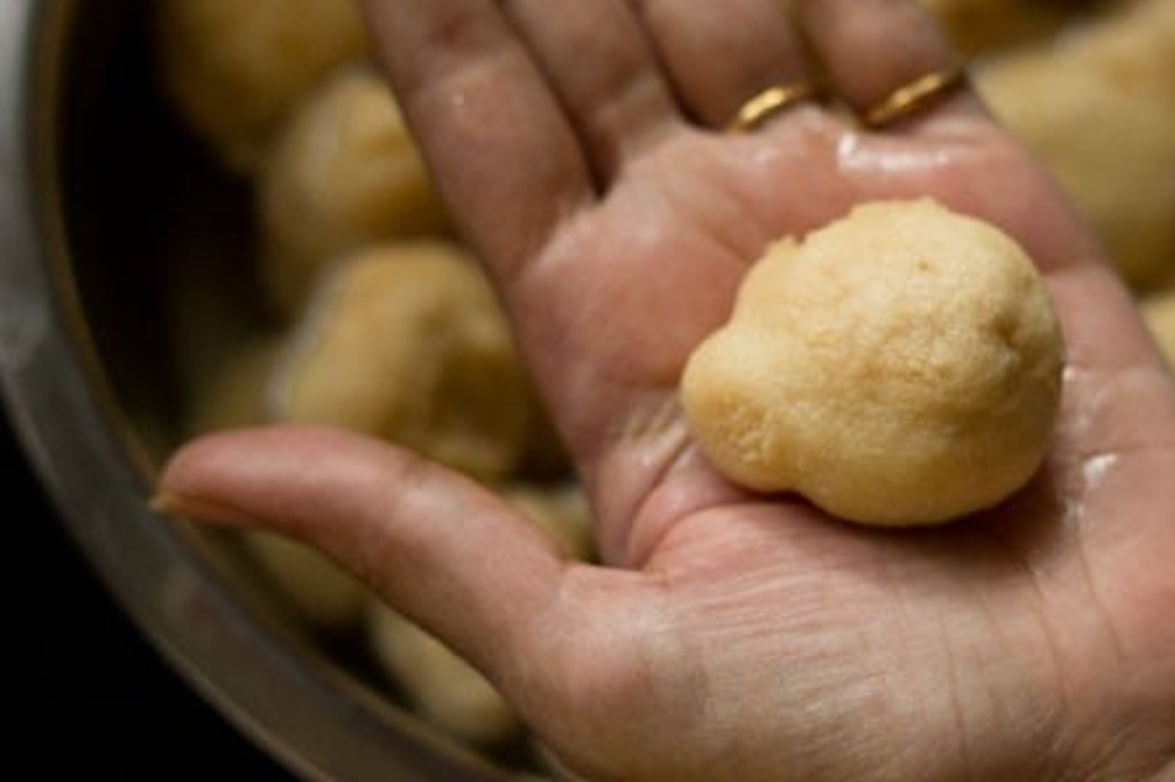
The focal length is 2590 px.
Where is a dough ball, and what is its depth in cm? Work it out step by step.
Position in the image: (883, 367)
Edge pixels: (683, 406), (1060, 333)
Span in the image = sqrt((1060 - 683)**2 + (406 - 333)**2) = 384 px
Physical span ~ 4.9 cm
Distance from the camera = focal length * physical span / span in the image = 2590 * 4.9 / 384 = 33.0 cm
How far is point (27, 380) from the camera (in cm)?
36.2
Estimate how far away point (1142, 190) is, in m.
0.43
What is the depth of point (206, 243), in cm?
43.4
